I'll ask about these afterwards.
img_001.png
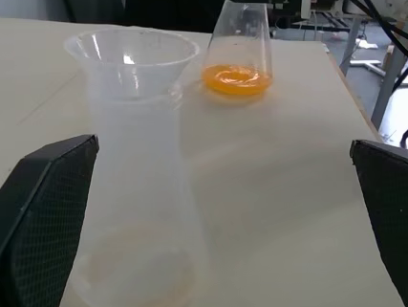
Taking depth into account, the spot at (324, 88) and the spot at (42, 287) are 19 inches apart.
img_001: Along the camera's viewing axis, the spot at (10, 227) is 2 inches out.
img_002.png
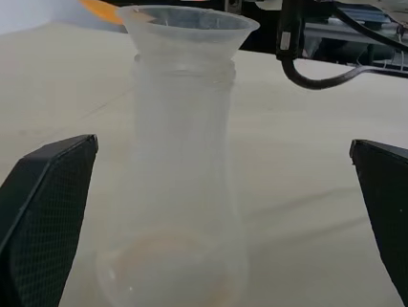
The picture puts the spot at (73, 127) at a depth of 15 inches.
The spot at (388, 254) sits 3 inches from the camera.
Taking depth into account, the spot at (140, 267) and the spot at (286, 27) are 6 inches apart.
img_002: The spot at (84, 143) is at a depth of 4 inches.
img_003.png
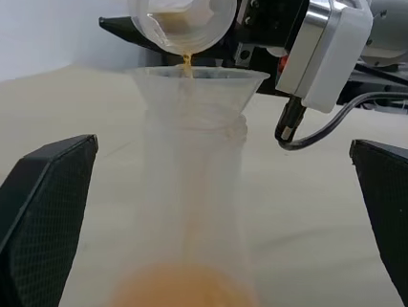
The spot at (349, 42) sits 6 inches from the camera.
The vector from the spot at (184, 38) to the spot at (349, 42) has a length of 3 inches.
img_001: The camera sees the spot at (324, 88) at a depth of 19 inches.
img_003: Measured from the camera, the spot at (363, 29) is 6 inches away.
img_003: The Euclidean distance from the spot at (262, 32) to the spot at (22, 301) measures 6 inches.
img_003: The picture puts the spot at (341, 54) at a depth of 6 inches.
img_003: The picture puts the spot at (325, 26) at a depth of 6 inches.
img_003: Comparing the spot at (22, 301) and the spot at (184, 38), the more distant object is the spot at (184, 38).
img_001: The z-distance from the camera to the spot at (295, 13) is 15 inches.
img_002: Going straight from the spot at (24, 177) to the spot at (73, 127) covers 13 inches.
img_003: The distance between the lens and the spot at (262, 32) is 7 inches.
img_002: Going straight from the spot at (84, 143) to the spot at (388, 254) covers 3 inches.
